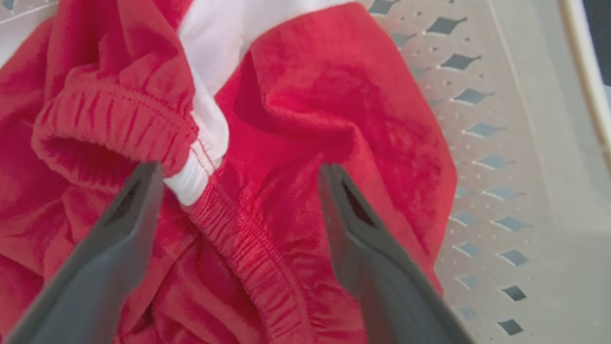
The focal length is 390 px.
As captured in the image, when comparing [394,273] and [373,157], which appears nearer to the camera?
[394,273]

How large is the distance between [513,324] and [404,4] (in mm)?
123

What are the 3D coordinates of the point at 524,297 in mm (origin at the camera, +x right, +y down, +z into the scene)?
(79, 46, 160)

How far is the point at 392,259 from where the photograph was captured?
0.081 meters

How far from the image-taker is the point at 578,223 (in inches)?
5.52

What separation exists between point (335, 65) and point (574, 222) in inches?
3.58

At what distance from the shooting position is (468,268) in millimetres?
171

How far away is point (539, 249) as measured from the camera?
0.152 m

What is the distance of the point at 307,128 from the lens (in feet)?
0.450

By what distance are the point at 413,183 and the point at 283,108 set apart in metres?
0.053

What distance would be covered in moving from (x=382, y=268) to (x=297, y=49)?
0.255 feet

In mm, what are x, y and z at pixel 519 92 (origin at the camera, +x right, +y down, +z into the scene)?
(62, -23, 126)

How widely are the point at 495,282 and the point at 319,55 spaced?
0.111 m

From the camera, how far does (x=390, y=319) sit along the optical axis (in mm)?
73

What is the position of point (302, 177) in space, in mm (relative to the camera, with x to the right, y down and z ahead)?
(-1, 2, 137)

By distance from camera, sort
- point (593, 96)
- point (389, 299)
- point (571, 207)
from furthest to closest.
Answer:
point (571, 207), point (593, 96), point (389, 299)

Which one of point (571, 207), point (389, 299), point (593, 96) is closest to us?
point (389, 299)

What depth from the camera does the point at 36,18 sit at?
11.6 cm

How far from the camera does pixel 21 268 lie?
0.379 ft

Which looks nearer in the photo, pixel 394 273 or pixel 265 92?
pixel 394 273

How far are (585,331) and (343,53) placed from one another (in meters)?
0.123

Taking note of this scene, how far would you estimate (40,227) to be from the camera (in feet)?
0.389
